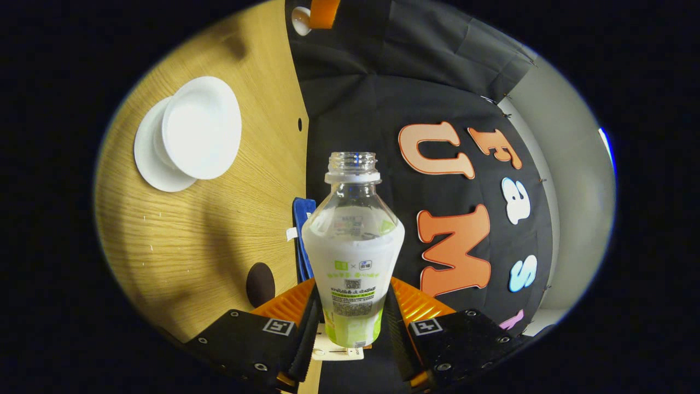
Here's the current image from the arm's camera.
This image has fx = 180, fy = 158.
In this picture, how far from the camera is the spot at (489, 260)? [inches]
17 in

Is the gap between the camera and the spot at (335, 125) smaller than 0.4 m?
no

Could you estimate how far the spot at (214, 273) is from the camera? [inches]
5 in

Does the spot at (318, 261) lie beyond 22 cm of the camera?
no

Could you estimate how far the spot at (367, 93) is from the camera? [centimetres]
58 cm

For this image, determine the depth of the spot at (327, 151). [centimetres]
60 cm

